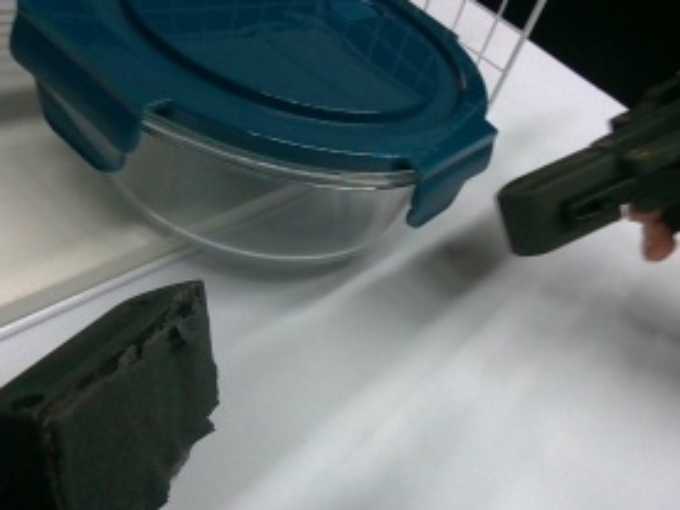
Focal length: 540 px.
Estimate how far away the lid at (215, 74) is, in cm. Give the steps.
Real span ≈ 14.8 cm
Edges: (14, 39), (487, 121)
Span in pixels = sqrt((487 - 14)^2 + (121 - 39)^2) = 480 px
Depth = focal length * real span / span in pixels = 540 * 14.8 / 480 = 16.6 cm
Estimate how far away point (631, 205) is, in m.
0.18
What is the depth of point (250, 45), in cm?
17.7
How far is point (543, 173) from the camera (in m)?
0.18
